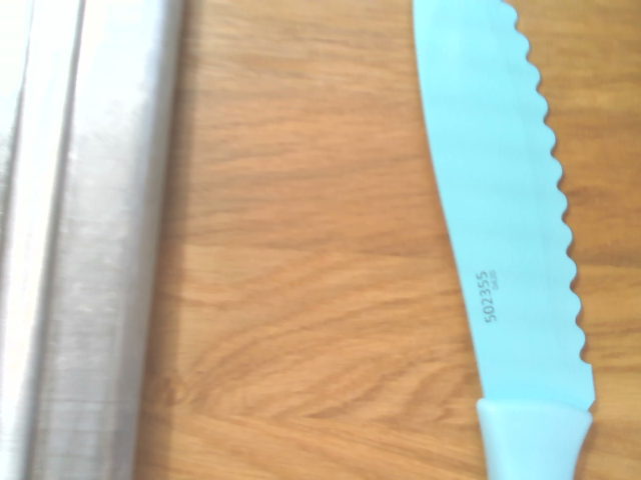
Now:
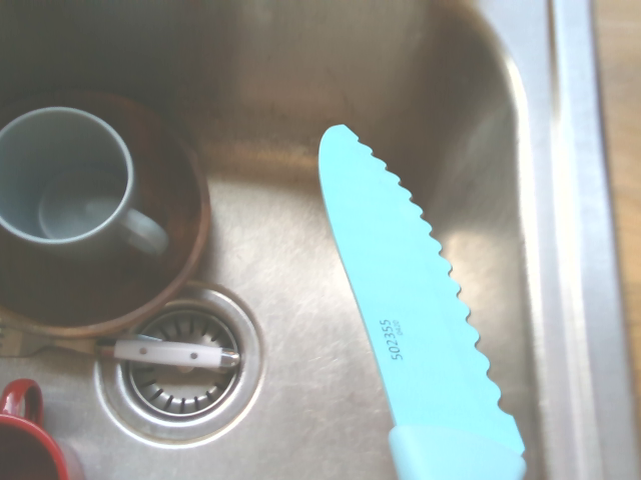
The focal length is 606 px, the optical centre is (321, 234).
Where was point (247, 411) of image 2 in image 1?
out of view
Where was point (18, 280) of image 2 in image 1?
out of view
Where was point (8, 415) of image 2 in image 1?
out of view
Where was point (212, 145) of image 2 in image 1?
out of view
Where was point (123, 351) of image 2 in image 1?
out of view
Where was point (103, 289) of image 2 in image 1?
out of view
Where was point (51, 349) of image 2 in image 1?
out of view
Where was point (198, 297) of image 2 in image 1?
out of view
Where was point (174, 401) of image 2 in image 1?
out of view
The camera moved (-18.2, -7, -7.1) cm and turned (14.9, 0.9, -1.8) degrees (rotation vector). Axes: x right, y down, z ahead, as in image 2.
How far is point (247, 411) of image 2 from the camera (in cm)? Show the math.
Match in image 1: out of view, so can't triangulate
Depth by eye ≈ 43.1 cm
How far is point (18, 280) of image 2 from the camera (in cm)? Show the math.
Match in image 1: out of view, so can't triangulate
Depth by eye ≈ 40.0 cm
